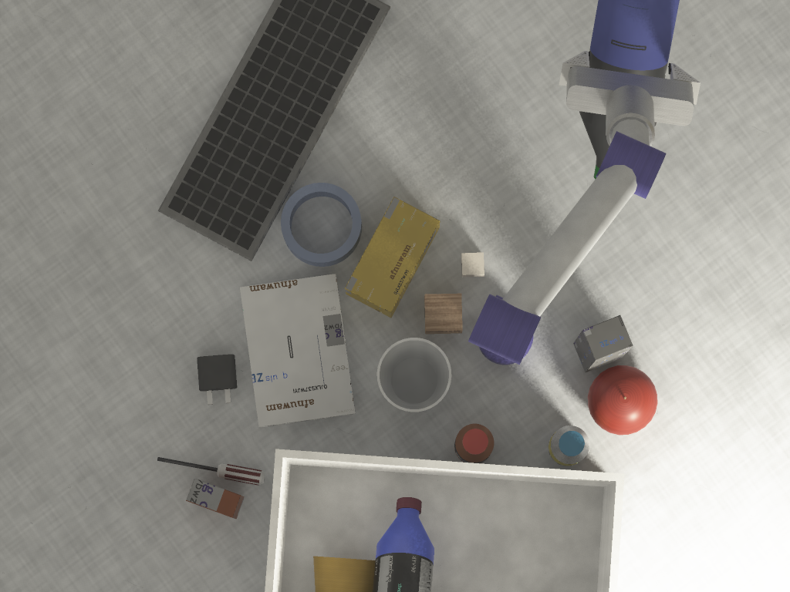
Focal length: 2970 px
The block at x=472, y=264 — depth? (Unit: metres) 3.61m
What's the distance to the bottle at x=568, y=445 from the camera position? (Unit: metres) 3.50m
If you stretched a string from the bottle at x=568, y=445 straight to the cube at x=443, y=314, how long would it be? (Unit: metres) 0.23m
